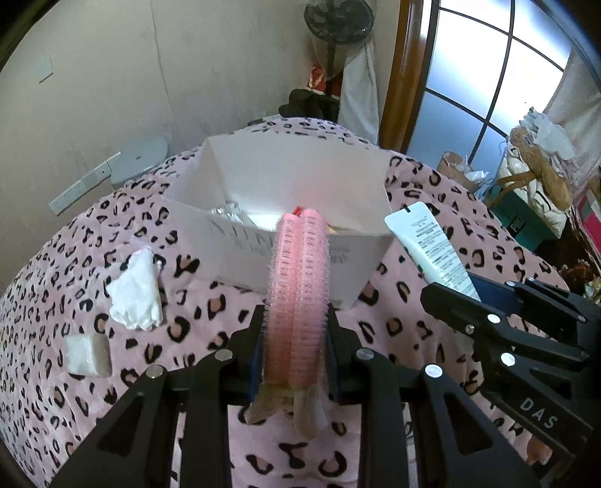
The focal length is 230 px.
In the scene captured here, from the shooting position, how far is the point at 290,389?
3.63 inches

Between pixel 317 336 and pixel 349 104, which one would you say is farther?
pixel 349 104

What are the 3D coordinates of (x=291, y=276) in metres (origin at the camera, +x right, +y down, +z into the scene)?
(-0.001, 0.011, 0.101)

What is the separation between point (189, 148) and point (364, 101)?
100.2cm

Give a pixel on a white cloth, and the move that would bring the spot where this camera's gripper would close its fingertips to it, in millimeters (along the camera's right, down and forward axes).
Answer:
[135,296], offset (-211, 25, 122)

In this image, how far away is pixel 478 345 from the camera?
0.076 m

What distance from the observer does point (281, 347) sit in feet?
0.298

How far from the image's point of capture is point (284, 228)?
0.365ft

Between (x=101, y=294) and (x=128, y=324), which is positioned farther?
(x=101, y=294)

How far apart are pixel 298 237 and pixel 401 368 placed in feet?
0.242

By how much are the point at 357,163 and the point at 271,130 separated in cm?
46.6

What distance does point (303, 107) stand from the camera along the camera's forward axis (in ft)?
3.493

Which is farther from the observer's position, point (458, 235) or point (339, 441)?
point (458, 235)

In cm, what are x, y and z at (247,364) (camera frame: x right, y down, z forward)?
(-1.7, 4.0, 7.5)

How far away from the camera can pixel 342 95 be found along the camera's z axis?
105.5 cm

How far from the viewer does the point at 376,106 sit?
105.2cm

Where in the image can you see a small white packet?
(88,355)

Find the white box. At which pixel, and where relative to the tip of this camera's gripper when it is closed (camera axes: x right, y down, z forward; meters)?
[247, 258], offset (-0.044, -0.028, 0.086)

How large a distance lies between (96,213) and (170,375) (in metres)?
0.563

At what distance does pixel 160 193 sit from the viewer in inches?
17.37
